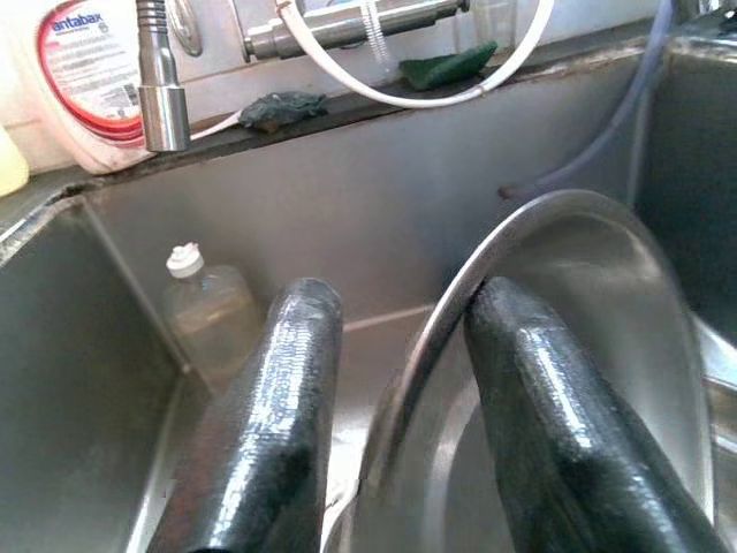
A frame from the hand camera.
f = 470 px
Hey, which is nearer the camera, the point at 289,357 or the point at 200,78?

point at 289,357

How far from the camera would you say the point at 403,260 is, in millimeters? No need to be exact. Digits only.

451

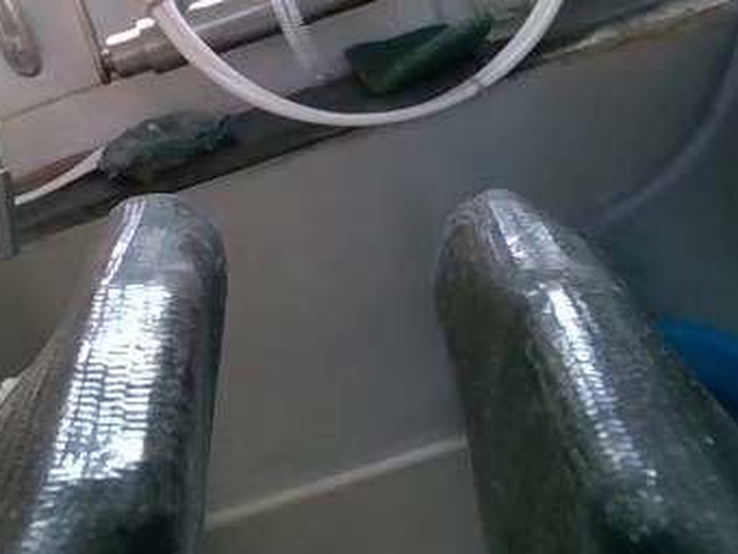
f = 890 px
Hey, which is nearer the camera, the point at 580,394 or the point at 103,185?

point at 580,394

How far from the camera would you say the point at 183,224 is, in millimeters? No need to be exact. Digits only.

88

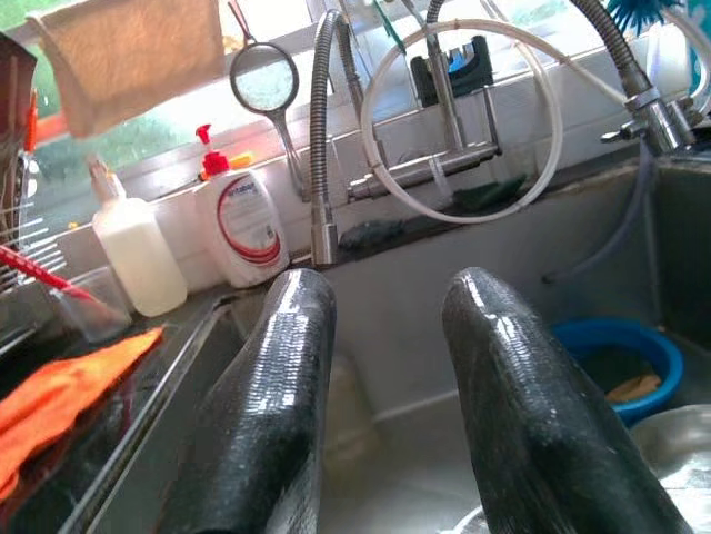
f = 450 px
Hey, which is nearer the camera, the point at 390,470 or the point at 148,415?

point at 148,415

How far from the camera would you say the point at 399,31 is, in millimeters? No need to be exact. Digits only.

473

